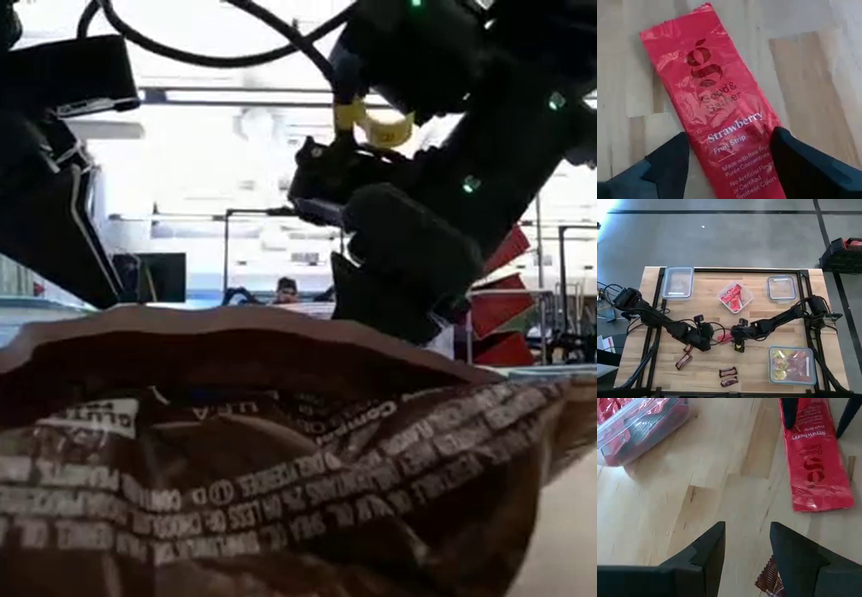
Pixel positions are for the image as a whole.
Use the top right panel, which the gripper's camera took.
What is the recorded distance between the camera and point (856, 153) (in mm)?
119

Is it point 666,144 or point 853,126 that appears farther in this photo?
point 853,126

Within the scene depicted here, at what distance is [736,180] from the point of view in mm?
106

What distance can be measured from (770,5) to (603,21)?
4.33 inches

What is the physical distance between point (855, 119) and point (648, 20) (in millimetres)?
139

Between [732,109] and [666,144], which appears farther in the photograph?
[732,109]

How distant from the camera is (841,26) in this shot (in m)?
0.138

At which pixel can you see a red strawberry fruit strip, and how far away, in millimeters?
(716,111), 114 millimeters

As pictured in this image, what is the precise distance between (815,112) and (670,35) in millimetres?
96

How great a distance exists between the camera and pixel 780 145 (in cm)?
9.7

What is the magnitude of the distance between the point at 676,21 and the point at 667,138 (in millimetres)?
70

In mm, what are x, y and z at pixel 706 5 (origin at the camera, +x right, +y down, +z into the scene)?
(-14, -59, 134)

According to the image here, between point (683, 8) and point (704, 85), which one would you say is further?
point (683, 8)

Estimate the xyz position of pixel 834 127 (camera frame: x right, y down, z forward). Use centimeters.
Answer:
(5.9, 1.6, 12.2)

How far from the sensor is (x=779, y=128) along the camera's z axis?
10.9cm

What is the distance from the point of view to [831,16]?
14.0cm

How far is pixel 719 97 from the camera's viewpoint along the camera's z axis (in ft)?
0.381

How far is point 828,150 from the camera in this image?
0.391 feet
